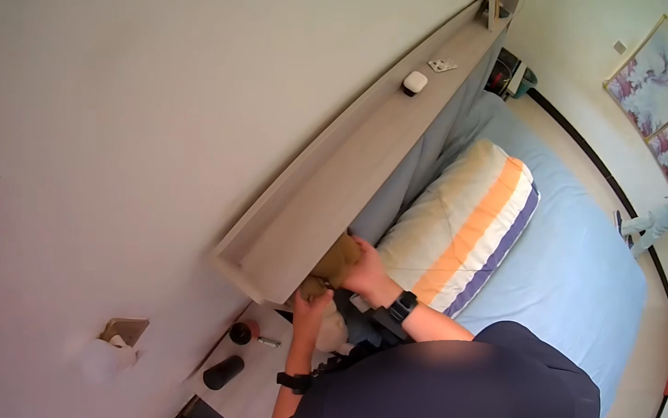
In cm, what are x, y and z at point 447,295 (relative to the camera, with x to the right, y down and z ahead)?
(35.1, 25.9, 78.5)

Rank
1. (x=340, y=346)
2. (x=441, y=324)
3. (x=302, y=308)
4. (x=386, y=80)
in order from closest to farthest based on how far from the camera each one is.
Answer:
(x=441, y=324) → (x=302, y=308) → (x=386, y=80) → (x=340, y=346)

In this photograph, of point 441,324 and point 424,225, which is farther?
point 424,225

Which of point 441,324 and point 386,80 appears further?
point 386,80

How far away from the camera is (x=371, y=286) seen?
473 mm

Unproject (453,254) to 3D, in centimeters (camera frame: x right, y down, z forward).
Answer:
(36.5, 13.3, 80.2)

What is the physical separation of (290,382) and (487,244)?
2.454 feet

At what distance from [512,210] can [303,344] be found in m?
0.839

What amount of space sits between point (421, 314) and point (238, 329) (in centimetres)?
63.4

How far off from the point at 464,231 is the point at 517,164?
0.375 m

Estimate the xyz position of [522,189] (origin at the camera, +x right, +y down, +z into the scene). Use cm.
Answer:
(69.5, -8.2, 87.4)

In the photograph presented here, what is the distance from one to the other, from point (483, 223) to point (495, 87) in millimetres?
960

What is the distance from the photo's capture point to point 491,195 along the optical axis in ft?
2.817

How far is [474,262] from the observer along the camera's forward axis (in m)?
0.823

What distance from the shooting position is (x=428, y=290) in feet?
2.478

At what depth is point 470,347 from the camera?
336mm

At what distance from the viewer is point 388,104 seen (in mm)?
585

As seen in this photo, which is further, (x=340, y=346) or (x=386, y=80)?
(x=340, y=346)

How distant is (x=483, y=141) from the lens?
0.991m

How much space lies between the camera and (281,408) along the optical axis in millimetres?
382

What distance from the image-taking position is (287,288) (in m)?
0.468

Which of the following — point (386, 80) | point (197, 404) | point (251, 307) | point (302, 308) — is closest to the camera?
point (302, 308)

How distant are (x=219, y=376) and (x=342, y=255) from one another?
50.3 centimetres
